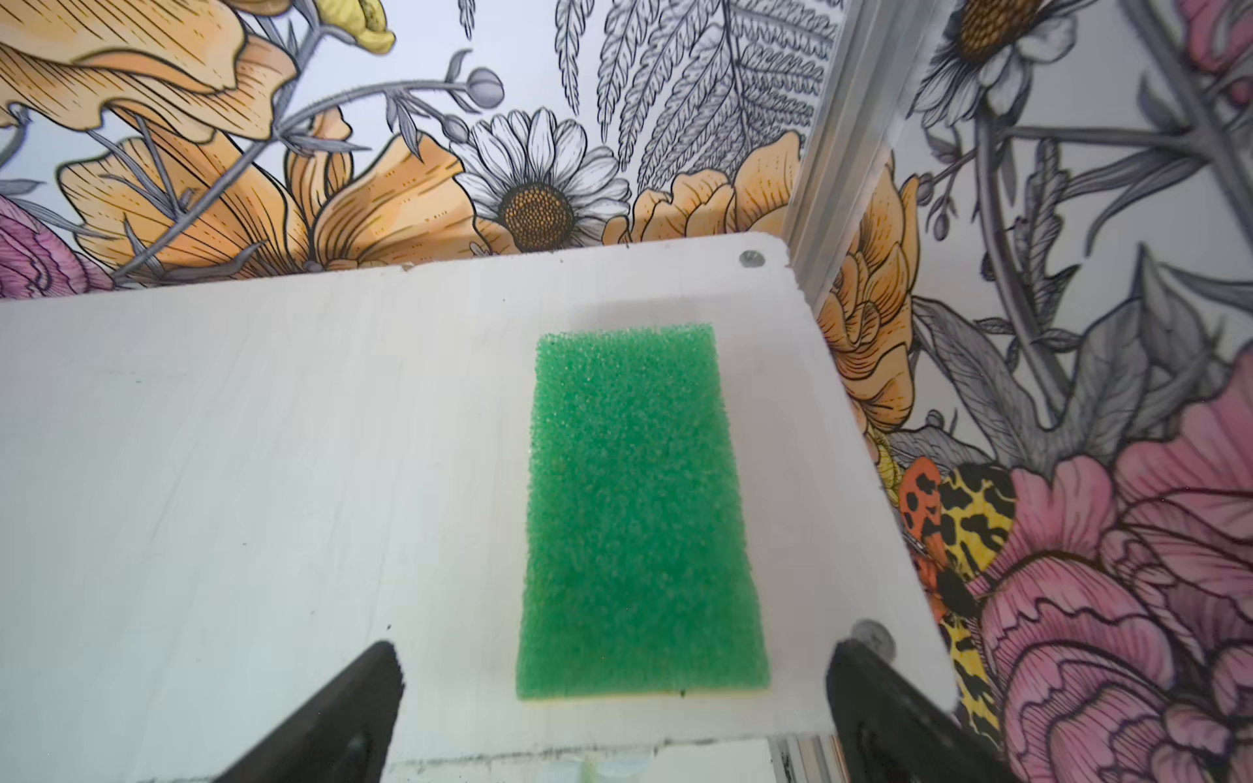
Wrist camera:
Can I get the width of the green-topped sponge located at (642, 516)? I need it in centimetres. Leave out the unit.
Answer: 6.3
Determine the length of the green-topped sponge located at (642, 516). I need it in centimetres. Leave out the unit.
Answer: 10.7
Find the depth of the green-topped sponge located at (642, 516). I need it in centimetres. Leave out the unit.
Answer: 12.8
